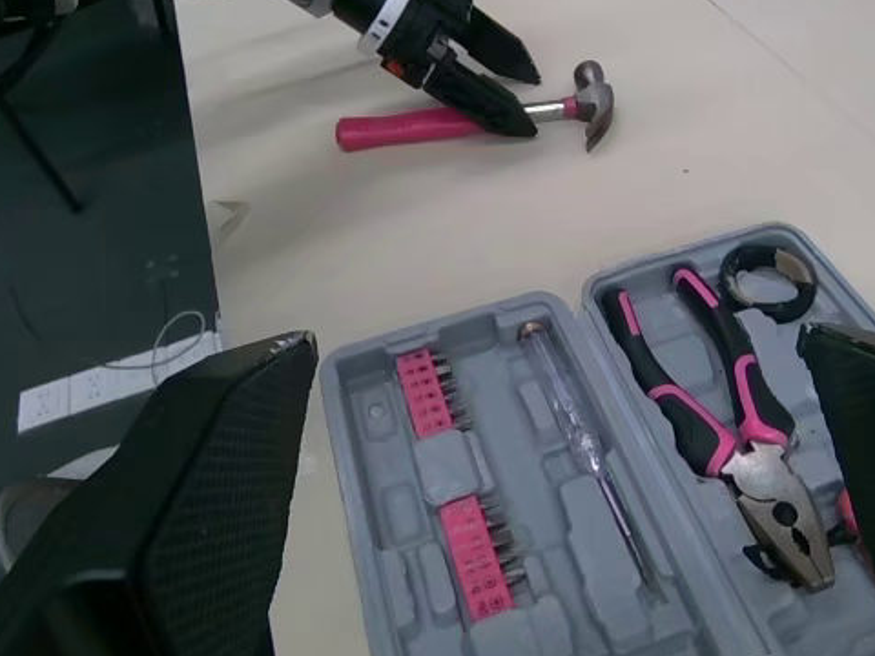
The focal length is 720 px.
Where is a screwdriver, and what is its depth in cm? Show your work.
Location: (584, 441)
Edge pixels: (526, 323), (656, 593)
Apparent span = √((656 − 526)² + (593 − 323)²) = 300 px
Physical span ≈ 13.4 cm
Depth = focal length × physical span / apparent span = 720 × 13.4 / 300 = 32.2 cm
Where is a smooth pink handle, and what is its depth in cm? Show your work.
Location: (425, 126)
Edge pixels: (336, 136), (471, 121)
Apparent span = √((471 − 336)² + (136 − 121)²) = 136 px
Physical span ≈ 8.8 cm
Depth = focal length × physical span / apparent span = 720 × 8.8 / 136 = 46.6 cm
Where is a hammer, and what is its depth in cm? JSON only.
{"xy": [591, 108], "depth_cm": 46.1}
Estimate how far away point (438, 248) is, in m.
0.407
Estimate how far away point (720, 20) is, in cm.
55.1
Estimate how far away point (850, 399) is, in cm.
9.0
